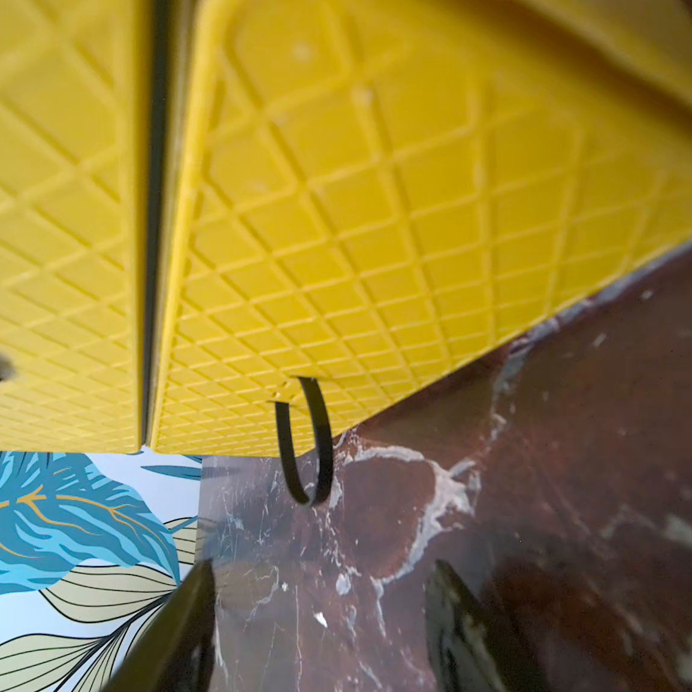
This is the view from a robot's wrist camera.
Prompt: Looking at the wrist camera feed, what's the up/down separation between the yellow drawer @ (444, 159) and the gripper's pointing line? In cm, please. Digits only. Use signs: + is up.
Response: +8.5

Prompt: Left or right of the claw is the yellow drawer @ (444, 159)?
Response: right

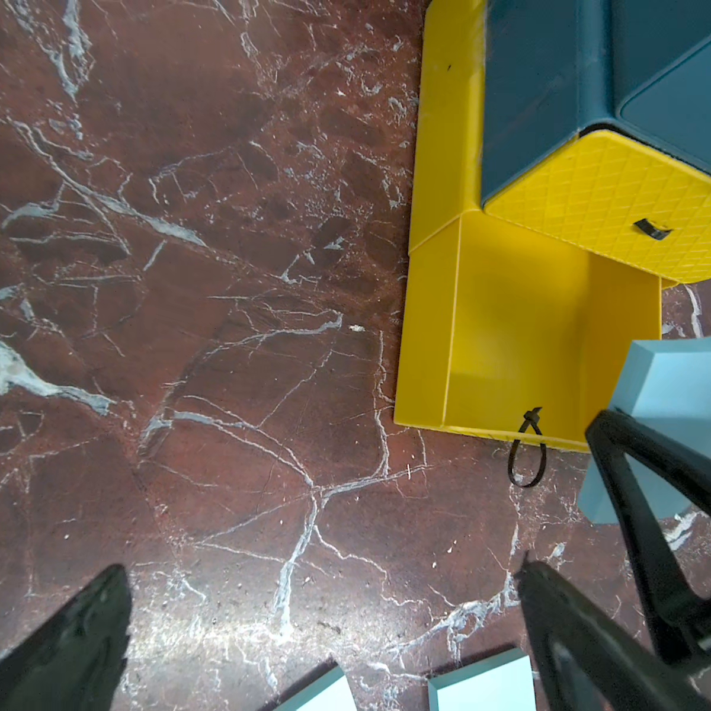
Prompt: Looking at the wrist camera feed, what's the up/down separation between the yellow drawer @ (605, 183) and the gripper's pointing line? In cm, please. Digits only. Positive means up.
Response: +7.0

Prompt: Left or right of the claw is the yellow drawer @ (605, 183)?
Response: right

